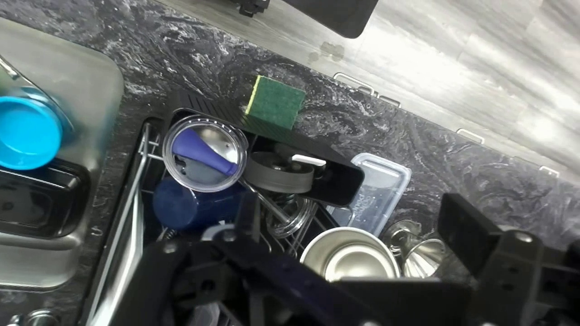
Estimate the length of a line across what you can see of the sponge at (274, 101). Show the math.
True size ≈ 8.0 cm
Opposite edges: (252, 93), (298, 110)
Size in the image = √((298 − 252)² + (110 − 93)²) = 49 px
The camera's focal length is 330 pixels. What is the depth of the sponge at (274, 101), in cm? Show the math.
Depth = focal length × true size ÷ size in the image = 330 × 8.0 ÷ 49 = 53.9 cm
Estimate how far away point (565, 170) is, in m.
2.50
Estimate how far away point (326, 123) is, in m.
0.59
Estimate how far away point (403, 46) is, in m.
1.64
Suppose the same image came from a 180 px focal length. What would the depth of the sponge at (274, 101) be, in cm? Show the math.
Depth = focal length × true size ÷ size in the image = 180 × 8.0 ÷ 49 = 29.4 cm
